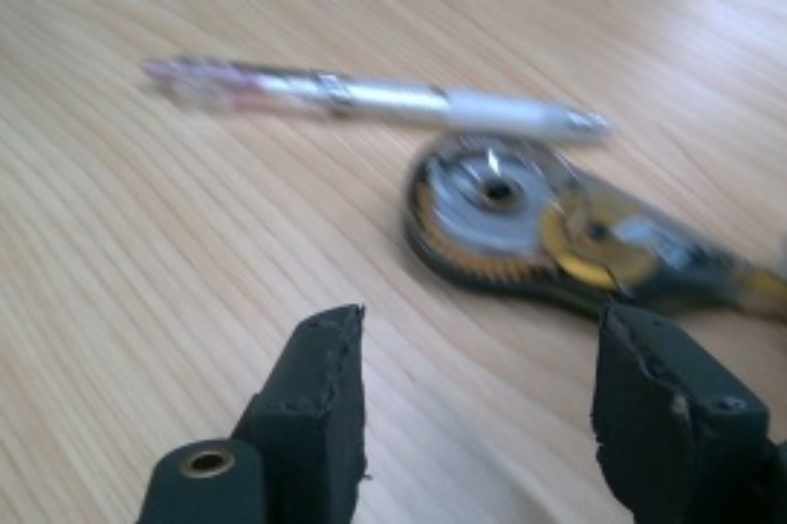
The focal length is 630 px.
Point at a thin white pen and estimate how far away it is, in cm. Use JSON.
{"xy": [397, 102], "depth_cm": 19.5}
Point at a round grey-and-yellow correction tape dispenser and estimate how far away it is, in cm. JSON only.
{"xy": [556, 233], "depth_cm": 15.9}
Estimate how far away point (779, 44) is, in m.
0.254
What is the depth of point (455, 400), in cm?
14.0
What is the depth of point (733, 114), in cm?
22.0
